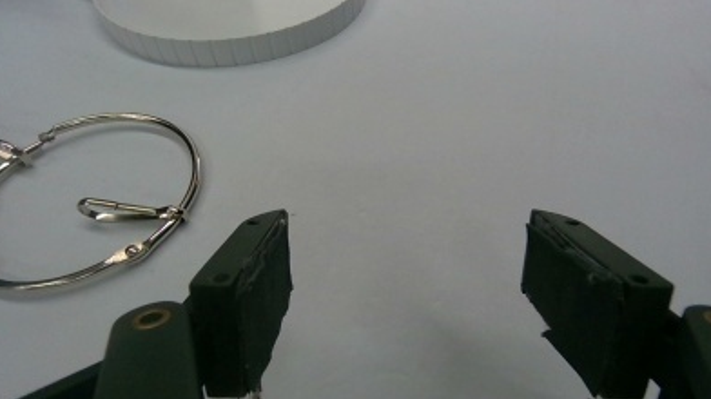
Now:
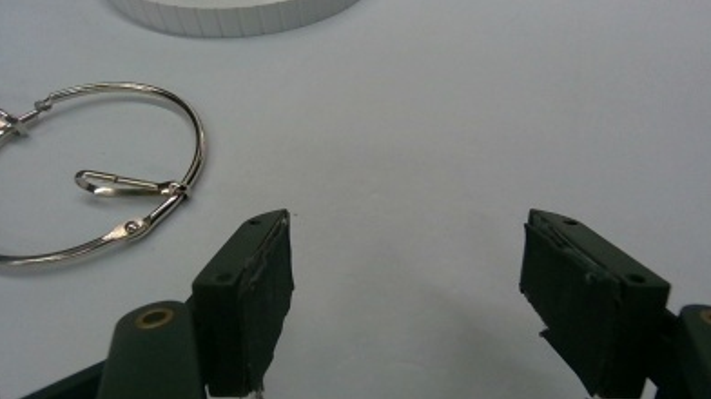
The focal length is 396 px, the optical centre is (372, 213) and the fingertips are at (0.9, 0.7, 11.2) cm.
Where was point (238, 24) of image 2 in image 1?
[231, 54]
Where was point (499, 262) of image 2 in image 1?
[490, 272]
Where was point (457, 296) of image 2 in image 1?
[448, 307]
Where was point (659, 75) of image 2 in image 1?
[634, 90]
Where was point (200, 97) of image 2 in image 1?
[196, 124]
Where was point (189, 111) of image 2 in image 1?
[185, 139]
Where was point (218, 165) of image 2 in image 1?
[214, 189]
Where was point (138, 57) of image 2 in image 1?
[137, 88]
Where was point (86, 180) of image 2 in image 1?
[88, 207]
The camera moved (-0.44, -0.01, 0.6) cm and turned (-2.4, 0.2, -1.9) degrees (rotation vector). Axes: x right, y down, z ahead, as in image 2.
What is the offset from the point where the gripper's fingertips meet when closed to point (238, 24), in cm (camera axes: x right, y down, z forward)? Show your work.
Same point in image 1: (231, 54)
Lens distortion: small
With the camera's turn undone = (231, 54) rotated by (2.4, -0.2, 1.9) degrees = (233, 29)
Disparity in x = 233 - 238 = -5 px, too small to triangulate
Depth by eye ≈ 19.8 cm
Right of the camera ≈ -6.8 cm
Down from the camera ≈ -9.6 cm
From the fingertips = (right, down, depth) - fingertips = (-6.8, -9.6, 19.8) - (0.9, 0.7, 11.2) = (-7.7, -10.3, 8.6) cm
Between the fingers? no
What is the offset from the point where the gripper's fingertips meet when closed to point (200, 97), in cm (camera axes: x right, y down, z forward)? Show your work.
Same point in image 1: (196, 124)
Lens distortion: small
With the camera's turn undone = (196, 124) rotated by (2.4, -0.2, 1.9) degrees = (196, 100)
Disparity in x = 196 - 200 = -4 px, too small to triangulate
Depth by eye ≈ 17.7 cm
Right of the camera ≈ -7.8 cm
Down from the camera ≈ -5.3 cm
From the fingertips = (right, down, depth) - fingertips = (-7.8, -5.3, 17.7) - (0.9, 0.7, 11.2) = (-8.7, -6.0, 6.5) cm
Between the fingers? no
